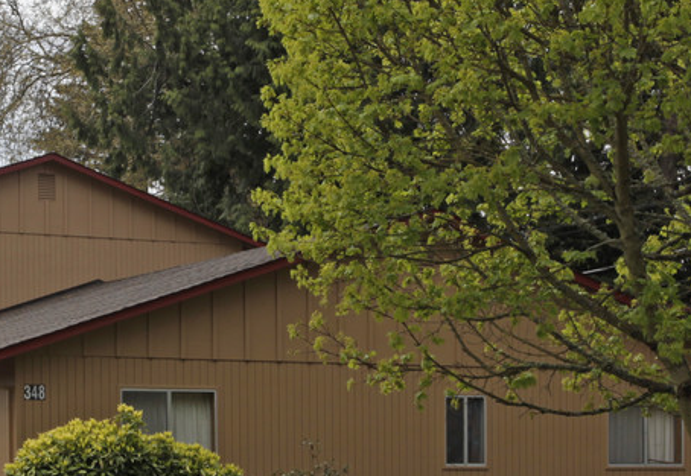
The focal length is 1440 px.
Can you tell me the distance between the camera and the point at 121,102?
3271 centimetres

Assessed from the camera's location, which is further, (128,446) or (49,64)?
(49,64)

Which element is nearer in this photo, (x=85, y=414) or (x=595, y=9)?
(x=595, y=9)

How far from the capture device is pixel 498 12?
10317 mm

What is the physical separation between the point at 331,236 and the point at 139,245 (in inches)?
670

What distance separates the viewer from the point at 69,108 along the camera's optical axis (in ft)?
113

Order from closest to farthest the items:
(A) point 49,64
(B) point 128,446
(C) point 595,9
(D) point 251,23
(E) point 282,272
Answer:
(C) point 595,9, (B) point 128,446, (E) point 282,272, (D) point 251,23, (A) point 49,64

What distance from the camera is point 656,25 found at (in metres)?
9.84

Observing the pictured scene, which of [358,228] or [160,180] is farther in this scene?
[160,180]

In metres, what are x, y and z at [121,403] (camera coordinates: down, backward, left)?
(2.09, -17.97, 2.83)

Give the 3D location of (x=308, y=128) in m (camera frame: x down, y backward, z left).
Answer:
(-0.81, -10.75, 0.28)

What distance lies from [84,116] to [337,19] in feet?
91.0

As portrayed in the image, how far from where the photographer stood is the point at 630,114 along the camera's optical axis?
10.1 m

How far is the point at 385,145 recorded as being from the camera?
34.5 feet

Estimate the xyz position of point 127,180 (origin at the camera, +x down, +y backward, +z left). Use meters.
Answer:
(-1.46, -35.93, 5.46)

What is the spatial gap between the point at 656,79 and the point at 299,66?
8.54 ft

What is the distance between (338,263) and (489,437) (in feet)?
32.6

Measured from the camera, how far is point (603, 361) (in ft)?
37.2

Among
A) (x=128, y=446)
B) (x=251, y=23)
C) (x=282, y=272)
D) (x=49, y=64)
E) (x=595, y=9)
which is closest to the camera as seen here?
(x=595, y=9)

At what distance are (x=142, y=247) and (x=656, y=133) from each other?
1774 centimetres

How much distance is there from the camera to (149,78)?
33156 mm

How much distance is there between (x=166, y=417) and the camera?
1882cm

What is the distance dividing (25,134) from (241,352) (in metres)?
21.3
